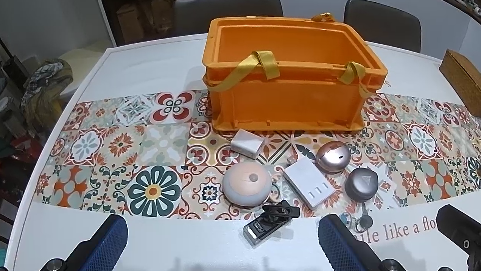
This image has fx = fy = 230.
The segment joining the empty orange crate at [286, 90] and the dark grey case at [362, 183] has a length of 18.6 cm.
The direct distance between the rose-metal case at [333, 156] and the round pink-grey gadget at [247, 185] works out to 14.8 cm.
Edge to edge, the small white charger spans 4.9 cm.
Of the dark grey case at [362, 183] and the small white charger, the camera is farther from the small white charger.
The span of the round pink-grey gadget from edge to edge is 7.3 cm.
